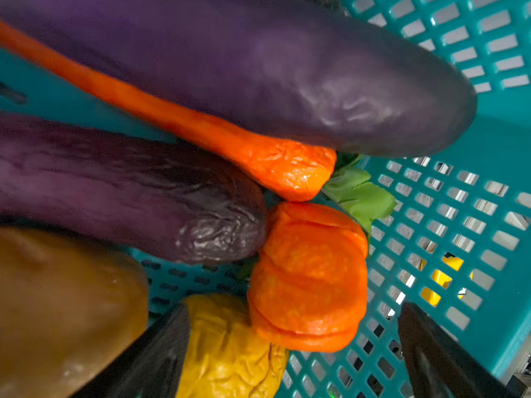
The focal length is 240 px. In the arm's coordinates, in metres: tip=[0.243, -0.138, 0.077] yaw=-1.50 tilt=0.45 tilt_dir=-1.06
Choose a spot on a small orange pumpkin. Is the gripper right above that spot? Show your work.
Small orange pumpkin: pixel (309, 277)
Going straight down, the gripper lands at: (284, 304)
Offset right in the image ≈ 0.013 m
Offset up in the image ≈ 0.008 m
Image right, in the arm's axes = (cos(yaw), sin(yaw)) = (cos(-1.50), sin(-1.50)) = (0.071, -0.997)
Image up, in the arm's axes = (-sin(yaw), cos(yaw)) = (0.997, 0.071)
Move = offset right × image right + offset up × image up = 0.013 × (0.071, -0.997) + 0.008 × (0.997, 0.071) = (0.009, -0.012) m
Goal = tip + move = (0.243, -0.138) + (0.009, -0.012) = (0.252, -0.150) m
Length of the move = √(0.009² + (-0.012)²) = 0.015 m
Lined up (within 0.02 m)? 0.015 < 0.02, so yes
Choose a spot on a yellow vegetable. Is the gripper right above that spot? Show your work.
Yellow vegetable: pixel (230, 348)
Going straight down, the gripper lands at: (284, 304)
Offset right in the image ≈ -0.021 m
Offset up in the image ≈ -0.027 m
Image right, in the arm's axes = (cos(yaw), sin(yaw)) = (cos(-1.50), sin(-1.50)) = (0.071, -0.997)
Image up, in the arm's axes = (-sin(yaw), cos(yaw)) = (0.997, 0.071)
Move = offset right × image right + offset up × image up = -0.021 × (0.071, -0.997) + (-0.027) × (0.997, 0.071) = (-0.028, 0.019) m
Goal = tip + move = (0.243, -0.138) + (-0.028, 0.019) = (0.215, -0.119) m
Length of the move = √((-0.028)² + 0.019²) = 0.034 m
Lined up (within 0.02 m)? 0.034 ≥ 0.02, so no
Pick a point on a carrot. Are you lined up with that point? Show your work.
Carrot: pixel (169, 121)
Going straight down, the gripper lands at: (284, 304)
Offset right in the image ≈ -0.034 m
Offset up in the image ≈ 0.069 m
Image right, in the arm's axes = (cos(yaw), sin(yaw)) = (cos(-1.50), sin(-1.50)) = (0.071, -0.997)
Image up, in the arm's axes = (-sin(yaw), cos(yaw)) = (0.997, 0.071)
Move = offset right × image right + offset up × image up = -0.034 × (0.071, -0.997) + 0.069 × (0.997, 0.071) = (0.066, 0.039) m
Goal = tip + move = (0.243, -0.138) + (0.066, 0.039) = (0.309, -0.099) m
Length of the move = √(0.066² + 0.039²) = 0.077 m
Lined up (within 0.02 m)? 0.077 ≥ 0.02, so no
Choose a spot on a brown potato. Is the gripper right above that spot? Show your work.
Brown potato: pixel (27, 308)
Going straight down, the gripper lands at: (284, 304)
Offset right in the image ≈ -0.078 m
Offset up in the image ≈ 0.020 m
Image right, in the arm's axes = (cos(yaw), sin(yaw)) = (cos(-1.50), sin(-1.50)) = (0.071, -0.997)
Image up, in the arm's axes = (-sin(yaw), cos(yaw)) = (0.997, 0.071)
Move = offset right × image right + offset up × image up = -0.078 × (0.071, -0.997) + 0.020 × (0.997, 0.071) = (0.014, 0.079) m
Goal = tip + move = (0.243, -0.138) + (0.014, 0.079) = (0.257, -0.059) m
Length of the move = √(0.014² + 0.079²) = 0.080 m
Lined up (within 0.02 m)? 0.080 ≥ 0.02, so no
